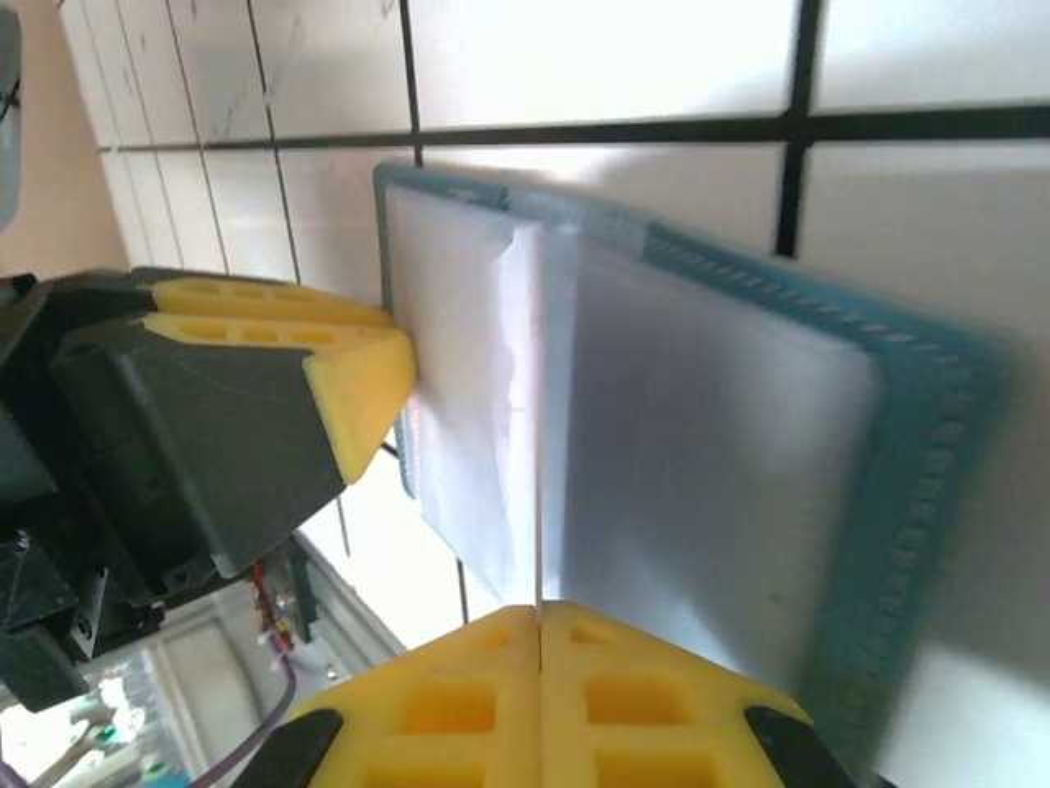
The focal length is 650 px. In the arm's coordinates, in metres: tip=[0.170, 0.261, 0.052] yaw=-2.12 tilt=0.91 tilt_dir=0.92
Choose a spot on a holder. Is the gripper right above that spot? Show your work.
Holder: at (919, 462)
Going straight down, the gripper lands at: (696, 549)
Error right in the image ≈ 0.030 m
Error up in the image ≈ 0.028 m
Image right, in the arm's axes = (cos(yaw), sin(yaw)) = (cos(-2.12), sin(-2.12)) = (-0.522, -0.853)
Image up, in the arm's axes = (-sin(yaw), cos(yaw)) = (0.853, -0.522)
Move = error right × image right + error up × image up = 0.030 × (-0.522, -0.853) + 0.028 × (0.853, -0.522) = (0.008, -0.040) m
Goal = tip + move = (0.170, 0.261) + (0.008, -0.040) = (0.178, 0.221) m
Distance to move = √(0.008² + (-0.040)²) = 0.041 m
Lined up (within 0.02 m)? 0.041 ≥ 0.02, so no
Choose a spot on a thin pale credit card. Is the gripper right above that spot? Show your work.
Thin pale credit card: at (537, 476)
Going straight down, the gripper lands at: (696, 549)
Error right in the image ≈ -0.037 m
Error up in the image ≈ 0.001 m
Image right, in the arm's axes = (cos(yaw), sin(yaw)) = (cos(-2.12), sin(-2.12)) = (-0.522, -0.853)
Image up, in the arm's axes = (-sin(yaw), cos(yaw)) = (0.853, -0.522)
Move = error right × image right + error up × image up = -0.037 × (-0.522, -0.853) + 0.001 × (0.853, -0.522) = (0.020, 0.031) m
Goal = tip + move = (0.170, 0.261) + (0.020, 0.031) = (0.190, 0.292) m
Distance to move = √(0.020² + 0.031²) = 0.037 m
Lined up (within 0.02 m)? 0.037 ≥ 0.02, so no
